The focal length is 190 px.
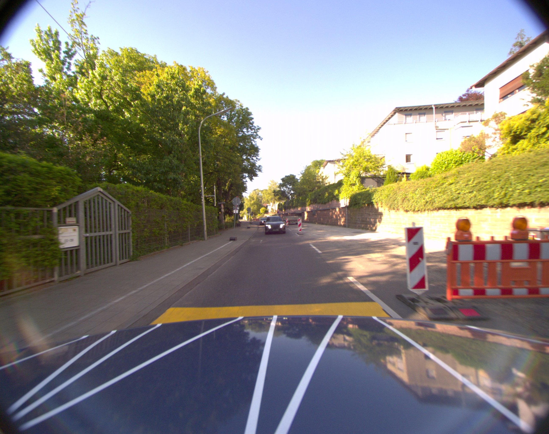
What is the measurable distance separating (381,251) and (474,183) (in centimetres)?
435

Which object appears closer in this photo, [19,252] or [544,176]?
[19,252]

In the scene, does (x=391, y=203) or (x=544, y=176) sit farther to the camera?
(x=391, y=203)

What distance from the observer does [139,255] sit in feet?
23.8

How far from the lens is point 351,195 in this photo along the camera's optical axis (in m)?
20.1

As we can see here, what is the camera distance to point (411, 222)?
11387mm

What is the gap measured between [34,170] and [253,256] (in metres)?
6.61

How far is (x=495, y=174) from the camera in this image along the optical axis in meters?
6.85

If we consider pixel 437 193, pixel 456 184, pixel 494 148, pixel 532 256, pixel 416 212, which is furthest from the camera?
pixel 494 148

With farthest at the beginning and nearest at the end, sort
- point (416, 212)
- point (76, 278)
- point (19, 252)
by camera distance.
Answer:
point (416, 212)
point (76, 278)
point (19, 252)

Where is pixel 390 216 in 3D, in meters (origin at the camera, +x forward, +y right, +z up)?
(13.47, 7.99, 0.19)

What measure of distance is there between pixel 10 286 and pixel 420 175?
2471 centimetres

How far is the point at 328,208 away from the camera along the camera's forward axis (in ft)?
95.5

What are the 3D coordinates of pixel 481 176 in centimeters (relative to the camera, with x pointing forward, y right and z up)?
(747, 798, 164)

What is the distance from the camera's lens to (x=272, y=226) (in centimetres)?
1673

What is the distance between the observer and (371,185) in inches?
826

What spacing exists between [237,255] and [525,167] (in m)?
10.7

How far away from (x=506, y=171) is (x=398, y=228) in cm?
625

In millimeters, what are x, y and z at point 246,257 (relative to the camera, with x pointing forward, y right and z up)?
(8440, -1272, -1658)

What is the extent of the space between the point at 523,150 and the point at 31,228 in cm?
1901

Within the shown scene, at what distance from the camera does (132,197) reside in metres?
7.03

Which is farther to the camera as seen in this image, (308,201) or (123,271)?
(308,201)

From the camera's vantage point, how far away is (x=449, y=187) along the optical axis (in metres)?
8.81
